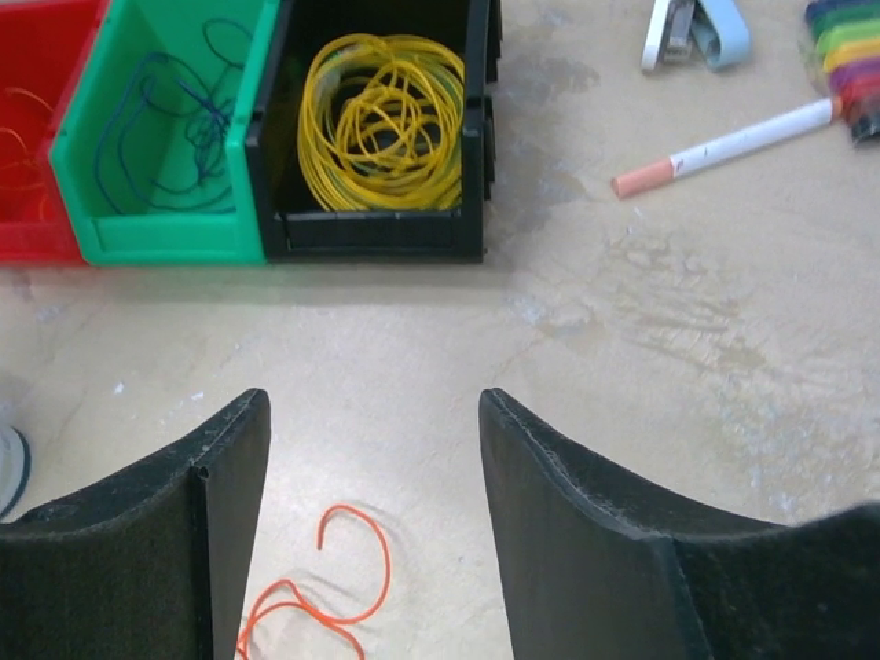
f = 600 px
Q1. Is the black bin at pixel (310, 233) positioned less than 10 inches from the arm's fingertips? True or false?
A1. true

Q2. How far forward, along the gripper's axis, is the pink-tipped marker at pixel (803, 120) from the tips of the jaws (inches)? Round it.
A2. ~8 inches

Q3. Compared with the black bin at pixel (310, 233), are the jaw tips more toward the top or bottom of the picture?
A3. bottom

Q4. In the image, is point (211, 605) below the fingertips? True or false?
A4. true

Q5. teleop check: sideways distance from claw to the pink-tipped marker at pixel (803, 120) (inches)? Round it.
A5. 9 inches to the right

